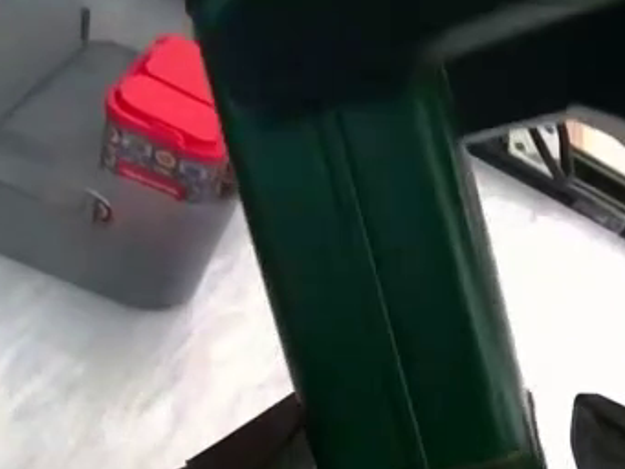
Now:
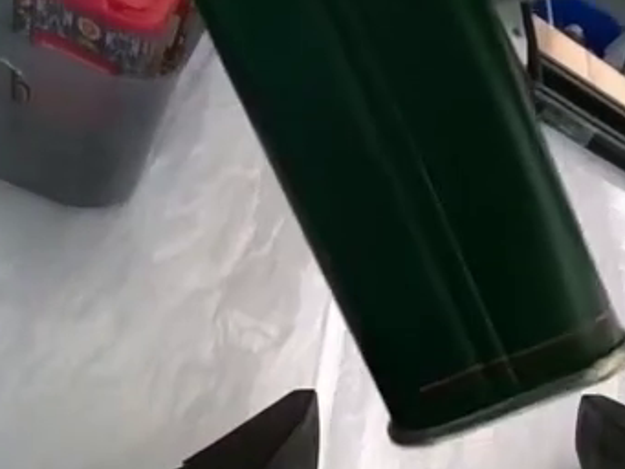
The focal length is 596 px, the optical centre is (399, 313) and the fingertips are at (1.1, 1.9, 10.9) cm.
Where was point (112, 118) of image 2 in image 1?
[179, 233]
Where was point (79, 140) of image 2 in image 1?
[149, 252]
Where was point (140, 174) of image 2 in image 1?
[199, 281]
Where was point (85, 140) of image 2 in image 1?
[153, 252]
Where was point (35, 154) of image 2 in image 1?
[111, 265]
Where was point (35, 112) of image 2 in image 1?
[114, 231]
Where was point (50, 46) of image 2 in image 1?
[131, 175]
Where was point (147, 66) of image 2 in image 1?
[211, 190]
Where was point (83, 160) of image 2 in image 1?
[150, 269]
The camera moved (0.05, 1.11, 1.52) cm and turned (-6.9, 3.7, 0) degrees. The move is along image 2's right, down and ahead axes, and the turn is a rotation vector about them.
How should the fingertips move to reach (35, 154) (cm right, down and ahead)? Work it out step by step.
Same point in image 1: (111, 265)
Lens distortion: small
With the camera's turn undone = (111, 265) rotated by (6.9, -3.7, 0) degrees = (56, 189)
Parallax in y = 189 - 154 = 35 px
Pixels from centre = 189 - 313 = -124 px
Depth = (focal length * move down - pixels from centre * move ahead) / parallax = (596 * 1.11 - (-124) * 1.52) / 35 = (661.56 - (-188.48)) / 35 = 850.04 / 35 = 24.3 cm
Right of the camera ≈ -15.0 cm
Down from the camera ≈ -6.6 cm
From the fingertips = (right, down, depth) - fingertips = (-15.0, -6.6, 24.3) - (1.1, 1.9, 10.9) = (-16.1, -8.5, 13.4) cm
Between the fingers? no
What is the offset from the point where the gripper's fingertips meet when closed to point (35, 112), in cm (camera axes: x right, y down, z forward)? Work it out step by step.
Same point in image 1: (114, 231)
Lens distortion: small
With the camera's turn undone = (114, 231) rotated by (6.9, -3.7, 0) degrees = (57, 152)
Parallax in y = 152 - 112 = 40 px
Pixels from centre = 152 - 313 = -161 px
Depth = (focal length * move down - pixels from centre * move ahead) / parallax = (596 * 1.11 - (-161) * 1.52) / 40 = (661.56 - (-244.72)) / 40 = 906.28 / 40 = 22.7 cm
Right of the camera ≈ -14.0 cm
Down from the camera ≈ -7.8 cm
From the fingertips = (right, down, depth) - fingertips = (-14.0, -7.8, 22.7) - (1.1, 1.9, 10.9) = (-15.1, -9.7, 11.8) cm
Between the fingers? no
